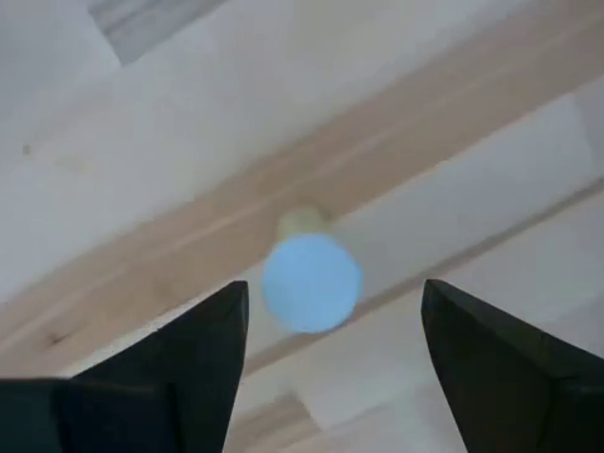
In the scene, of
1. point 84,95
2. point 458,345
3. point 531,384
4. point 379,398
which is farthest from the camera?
point 379,398

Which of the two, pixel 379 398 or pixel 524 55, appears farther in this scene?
pixel 379 398

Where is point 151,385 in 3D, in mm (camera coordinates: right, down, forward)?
(-21, 22, 55)

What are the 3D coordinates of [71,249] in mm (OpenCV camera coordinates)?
(-94, 9, 163)

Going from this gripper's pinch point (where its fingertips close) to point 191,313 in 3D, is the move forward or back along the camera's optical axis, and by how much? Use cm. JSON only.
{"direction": "back", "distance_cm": 2.6}

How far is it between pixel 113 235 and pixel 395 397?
0.142 meters

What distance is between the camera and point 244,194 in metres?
0.159

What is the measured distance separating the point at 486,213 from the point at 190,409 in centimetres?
13.9

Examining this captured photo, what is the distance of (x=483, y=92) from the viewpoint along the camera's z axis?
5.98 inches

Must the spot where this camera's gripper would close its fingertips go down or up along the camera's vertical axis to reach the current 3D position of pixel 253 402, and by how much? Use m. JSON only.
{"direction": "down", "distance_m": 0.061}

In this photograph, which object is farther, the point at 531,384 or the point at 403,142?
the point at 403,142

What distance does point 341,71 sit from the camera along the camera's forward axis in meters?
0.149

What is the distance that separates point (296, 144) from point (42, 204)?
103 millimetres

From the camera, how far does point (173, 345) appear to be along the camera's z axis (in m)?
0.068

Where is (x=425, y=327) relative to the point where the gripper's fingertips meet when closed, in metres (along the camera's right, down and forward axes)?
(0.022, 0.006, -0.007)

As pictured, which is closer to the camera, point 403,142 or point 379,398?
point 403,142

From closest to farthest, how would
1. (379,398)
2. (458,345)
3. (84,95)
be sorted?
1. (458,345)
2. (84,95)
3. (379,398)

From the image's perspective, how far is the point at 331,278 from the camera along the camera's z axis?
10.2 cm

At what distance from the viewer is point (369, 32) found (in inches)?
5.73

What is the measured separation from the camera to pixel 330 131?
0.505ft

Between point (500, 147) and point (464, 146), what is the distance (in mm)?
14

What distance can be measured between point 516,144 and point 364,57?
2.66 inches

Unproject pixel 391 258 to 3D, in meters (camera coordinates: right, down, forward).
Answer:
(0.037, 0.013, 0.168)

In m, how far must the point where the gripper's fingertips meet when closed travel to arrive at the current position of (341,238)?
0.058

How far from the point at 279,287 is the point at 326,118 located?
0.077 m

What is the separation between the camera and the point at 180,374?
6.1 centimetres

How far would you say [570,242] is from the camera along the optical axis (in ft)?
0.552
